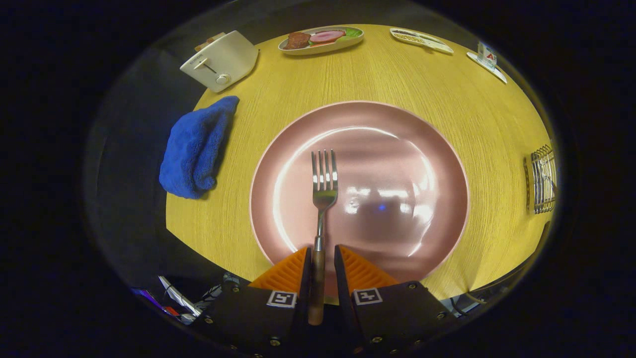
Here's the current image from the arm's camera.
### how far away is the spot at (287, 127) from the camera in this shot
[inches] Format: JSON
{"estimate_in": 5.4}

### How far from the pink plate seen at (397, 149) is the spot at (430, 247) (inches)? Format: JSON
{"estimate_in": 4.1}

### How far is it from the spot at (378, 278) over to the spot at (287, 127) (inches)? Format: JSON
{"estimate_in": 6.1}

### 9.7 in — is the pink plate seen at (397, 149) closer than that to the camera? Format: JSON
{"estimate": true}

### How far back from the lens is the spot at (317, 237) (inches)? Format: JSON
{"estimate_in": 5.1}

